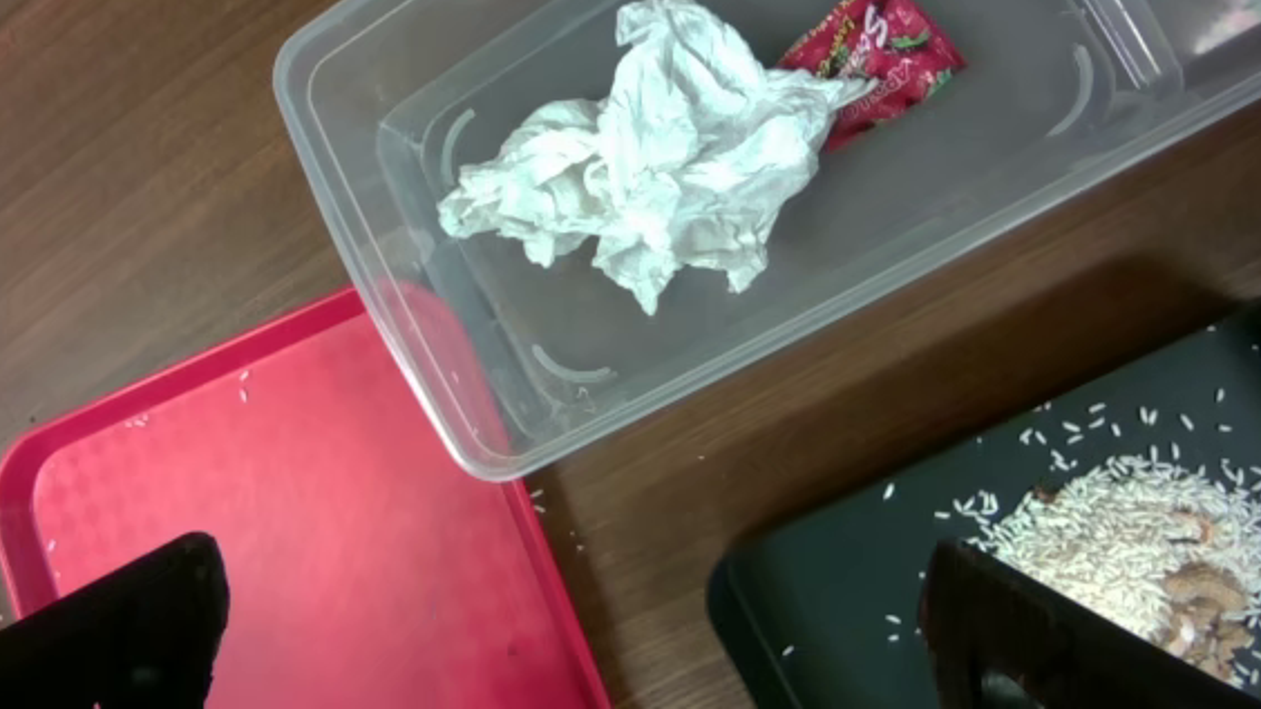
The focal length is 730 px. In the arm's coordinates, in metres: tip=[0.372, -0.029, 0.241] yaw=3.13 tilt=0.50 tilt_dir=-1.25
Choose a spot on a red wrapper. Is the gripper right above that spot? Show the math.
Red wrapper: pixel (875, 50)
Going straight down, the gripper lands at: (668, 402)
Error right in the picture ~ 0.088 m
Error up in the picture ~ 0.153 m
Picture right, in the arm's axes = (cos(yaw), sin(yaw)) = (cos(3.13), sin(3.13)) = (-1.000, 0.012)
Picture up, in the arm's axes = (-sin(yaw), cos(yaw)) = (-0.012, -1.000)
Move = error right * picture right + error up * picture up = 0.088 * (-1.000, 0.012) + 0.153 * (-0.012, -1.000) = (-0.090, -0.152) m
Goal = tip + move = (0.372, -0.029) + (-0.090, -0.152) = (0.282, -0.181) m
Length of the move = sqrt((-0.090)**2 + (-0.152)**2) = 0.177 m
Lined up (within 0.02 m)? 0.177 >= 0.02, so no
